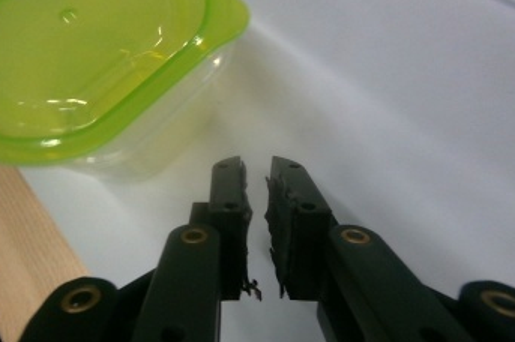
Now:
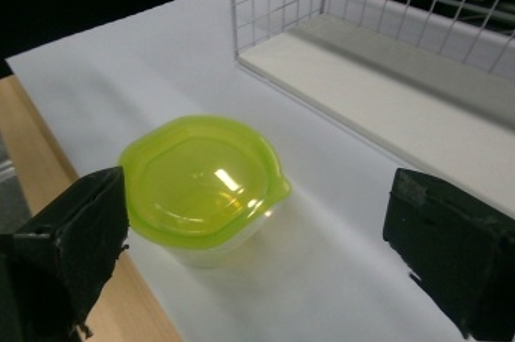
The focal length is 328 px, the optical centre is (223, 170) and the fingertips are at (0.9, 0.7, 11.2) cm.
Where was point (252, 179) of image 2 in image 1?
[177, 4]
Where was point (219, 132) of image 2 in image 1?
out of view
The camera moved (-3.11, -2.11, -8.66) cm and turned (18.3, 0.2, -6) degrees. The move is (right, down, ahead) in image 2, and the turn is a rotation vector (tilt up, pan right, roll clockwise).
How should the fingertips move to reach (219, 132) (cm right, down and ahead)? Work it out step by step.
In image 1: out of view, so can't triangulate
Estimated depth ≈ 23.2 cm
Right of the camera = (x - centre x) * depth / focal length = (219 - 223) * 23.2 / 328 = -0.3 cm
Down from the camera = (y - centre y) * depth / focal length = (132 - 170) * 23.2 / 328 = -2.7 cm
From the fingertips = (right, down, depth) - fingertips = (-0.3, -2.7, 23.2) - (0.9, 0.7, 11.2) = (-1.2, -3.4, 12.0) cm
Is that point where the fingertips would close? no
